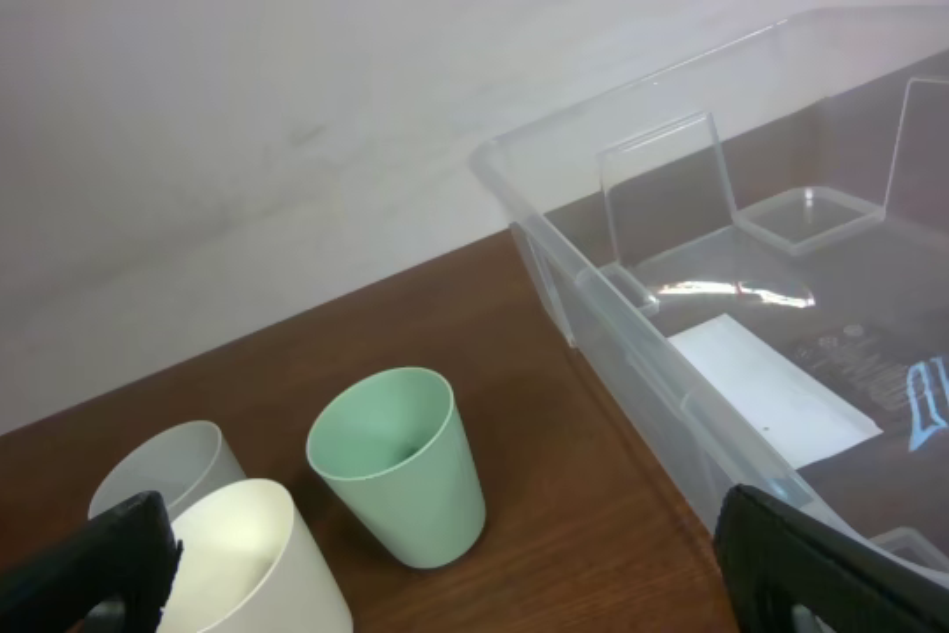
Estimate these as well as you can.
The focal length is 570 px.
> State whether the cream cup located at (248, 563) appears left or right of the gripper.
left
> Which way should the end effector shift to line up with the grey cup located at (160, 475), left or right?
left
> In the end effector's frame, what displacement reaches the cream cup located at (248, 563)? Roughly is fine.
0.10m left, 0.17m down, 0.13m forward
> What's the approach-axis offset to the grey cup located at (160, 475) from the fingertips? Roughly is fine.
0.19m
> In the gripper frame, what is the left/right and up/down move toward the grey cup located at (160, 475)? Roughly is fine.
0.17m left, 0.16m down
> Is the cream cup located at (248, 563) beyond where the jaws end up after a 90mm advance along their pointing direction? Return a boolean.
true
